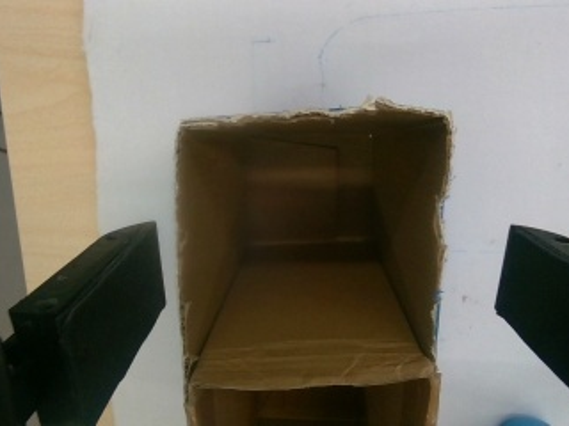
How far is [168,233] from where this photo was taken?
0.319 meters

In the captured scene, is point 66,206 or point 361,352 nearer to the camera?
point 361,352

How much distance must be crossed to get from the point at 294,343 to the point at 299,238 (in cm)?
13.7

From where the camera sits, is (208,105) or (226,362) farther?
(208,105)

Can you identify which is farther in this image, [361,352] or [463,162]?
[463,162]

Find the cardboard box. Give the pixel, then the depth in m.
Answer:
(313, 267), 0.260 m

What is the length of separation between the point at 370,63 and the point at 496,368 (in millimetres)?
257

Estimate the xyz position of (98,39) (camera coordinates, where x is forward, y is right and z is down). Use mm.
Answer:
(308, -148, -138)

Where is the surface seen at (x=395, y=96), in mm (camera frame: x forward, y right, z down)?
(288, 83, -87)

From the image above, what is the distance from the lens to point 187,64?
0.302 metres

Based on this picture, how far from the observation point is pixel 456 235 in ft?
0.943

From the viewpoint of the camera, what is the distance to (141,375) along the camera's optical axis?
34.0 centimetres

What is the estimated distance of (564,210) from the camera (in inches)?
11.00

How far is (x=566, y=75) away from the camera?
0.273 meters

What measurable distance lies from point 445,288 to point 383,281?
92 mm

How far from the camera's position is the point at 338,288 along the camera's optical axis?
0.224 meters

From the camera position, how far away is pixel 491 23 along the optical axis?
27.6 centimetres

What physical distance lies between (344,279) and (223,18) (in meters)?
0.216
